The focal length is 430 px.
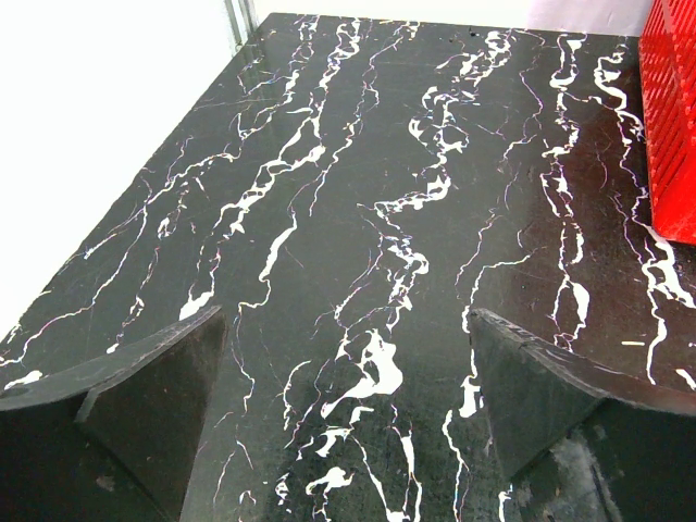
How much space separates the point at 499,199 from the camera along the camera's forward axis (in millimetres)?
308

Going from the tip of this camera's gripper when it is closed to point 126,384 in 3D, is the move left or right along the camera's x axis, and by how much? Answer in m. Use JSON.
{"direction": "left", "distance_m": 0.044}

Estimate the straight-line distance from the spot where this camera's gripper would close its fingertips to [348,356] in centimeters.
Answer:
10.1

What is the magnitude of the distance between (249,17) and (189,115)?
19.1cm

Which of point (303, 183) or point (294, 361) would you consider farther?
point (303, 183)

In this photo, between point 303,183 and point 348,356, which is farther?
point 303,183

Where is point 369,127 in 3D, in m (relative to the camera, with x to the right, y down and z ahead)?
(0.017, -0.119, 0.367)

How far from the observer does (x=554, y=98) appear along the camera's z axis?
375 millimetres

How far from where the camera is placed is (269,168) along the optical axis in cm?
34.5

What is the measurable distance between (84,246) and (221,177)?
0.113m

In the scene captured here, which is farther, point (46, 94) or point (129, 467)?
point (46, 94)

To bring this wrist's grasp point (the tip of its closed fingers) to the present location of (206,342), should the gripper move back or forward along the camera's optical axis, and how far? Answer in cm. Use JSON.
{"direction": "back", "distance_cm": 1.8}

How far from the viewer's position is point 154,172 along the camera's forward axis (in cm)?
35.2

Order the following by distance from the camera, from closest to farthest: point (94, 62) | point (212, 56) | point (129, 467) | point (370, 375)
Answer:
point (129, 467) < point (370, 375) < point (94, 62) < point (212, 56)

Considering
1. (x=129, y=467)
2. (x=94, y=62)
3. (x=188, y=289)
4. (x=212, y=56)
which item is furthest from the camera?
(x=212, y=56)

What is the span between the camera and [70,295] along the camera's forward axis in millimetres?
284

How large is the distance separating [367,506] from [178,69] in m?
0.416

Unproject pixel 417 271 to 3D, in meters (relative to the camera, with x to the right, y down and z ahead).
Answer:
(0.044, 0.004, 0.276)

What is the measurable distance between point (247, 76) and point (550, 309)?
0.361m

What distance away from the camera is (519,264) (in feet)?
0.899

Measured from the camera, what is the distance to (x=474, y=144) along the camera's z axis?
346mm

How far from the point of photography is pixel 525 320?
25.0 cm

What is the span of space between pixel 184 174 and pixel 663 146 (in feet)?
1.151

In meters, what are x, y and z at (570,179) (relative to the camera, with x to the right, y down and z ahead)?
(0.165, -0.064, 0.315)

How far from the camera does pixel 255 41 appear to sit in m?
0.472

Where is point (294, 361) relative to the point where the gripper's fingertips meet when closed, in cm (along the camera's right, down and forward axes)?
(-3.0, 3.7, 9.6)

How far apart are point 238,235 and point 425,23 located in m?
0.342
